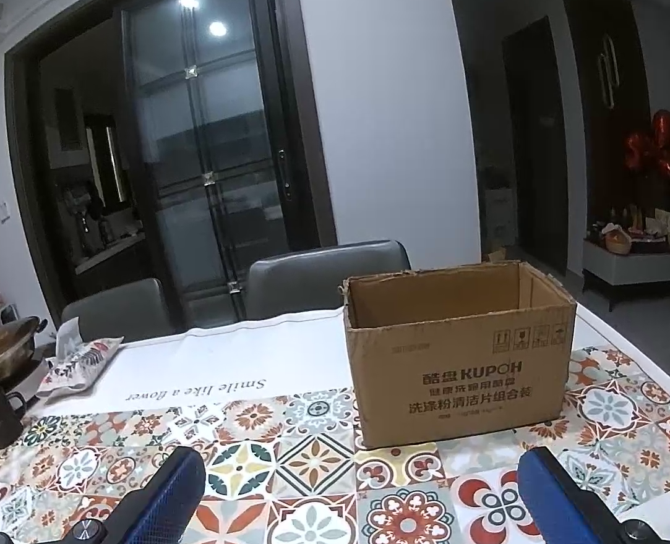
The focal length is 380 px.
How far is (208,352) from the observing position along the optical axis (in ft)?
2.277

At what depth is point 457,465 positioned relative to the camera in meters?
0.333

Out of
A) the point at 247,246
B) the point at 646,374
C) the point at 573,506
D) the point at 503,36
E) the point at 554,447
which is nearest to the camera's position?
the point at 573,506

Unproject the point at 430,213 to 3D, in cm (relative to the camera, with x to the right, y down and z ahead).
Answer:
(37.8, -24.2, 148.7)

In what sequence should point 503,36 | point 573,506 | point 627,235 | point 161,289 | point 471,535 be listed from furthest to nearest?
point 503,36
point 627,235
point 161,289
point 471,535
point 573,506

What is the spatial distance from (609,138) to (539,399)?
2523 millimetres

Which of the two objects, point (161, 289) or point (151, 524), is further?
point (161, 289)

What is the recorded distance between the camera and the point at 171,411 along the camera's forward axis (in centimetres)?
51.7

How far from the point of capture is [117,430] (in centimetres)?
48.4

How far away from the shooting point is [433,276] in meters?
0.461

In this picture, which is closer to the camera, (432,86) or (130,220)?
(432,86)

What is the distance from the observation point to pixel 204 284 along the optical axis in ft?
5.609

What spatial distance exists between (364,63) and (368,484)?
142.2cm

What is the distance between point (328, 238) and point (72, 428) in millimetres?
1171

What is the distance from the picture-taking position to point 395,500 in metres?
0.307

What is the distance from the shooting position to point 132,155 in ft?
4.969

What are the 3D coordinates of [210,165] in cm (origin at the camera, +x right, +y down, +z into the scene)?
(-53.2, -47.1, 154.3)

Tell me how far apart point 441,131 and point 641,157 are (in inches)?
67.37

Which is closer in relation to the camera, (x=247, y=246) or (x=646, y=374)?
(x=646, y=374)

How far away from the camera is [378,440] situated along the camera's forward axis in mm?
373

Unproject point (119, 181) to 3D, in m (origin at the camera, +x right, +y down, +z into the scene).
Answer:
(-2.177, -1.007, 3.364)

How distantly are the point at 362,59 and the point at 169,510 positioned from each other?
1.527m

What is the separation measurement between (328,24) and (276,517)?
1.547 metres
